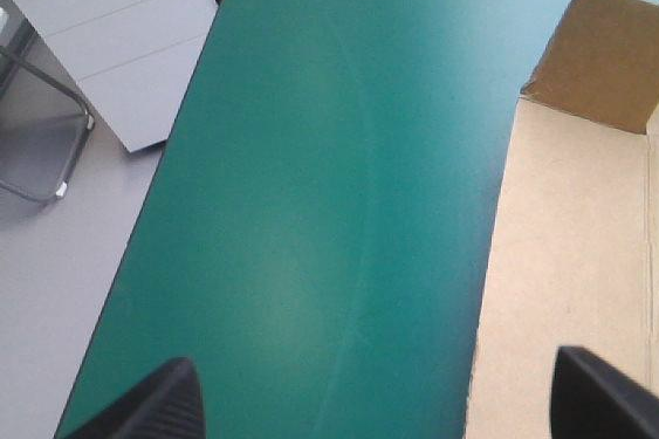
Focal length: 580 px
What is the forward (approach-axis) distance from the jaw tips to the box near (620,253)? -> 239 millimeters
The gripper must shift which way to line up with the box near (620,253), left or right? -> right
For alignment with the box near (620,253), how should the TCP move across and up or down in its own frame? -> right: 159 millimeters, down: 65 millimeters
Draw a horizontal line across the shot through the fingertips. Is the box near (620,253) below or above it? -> above
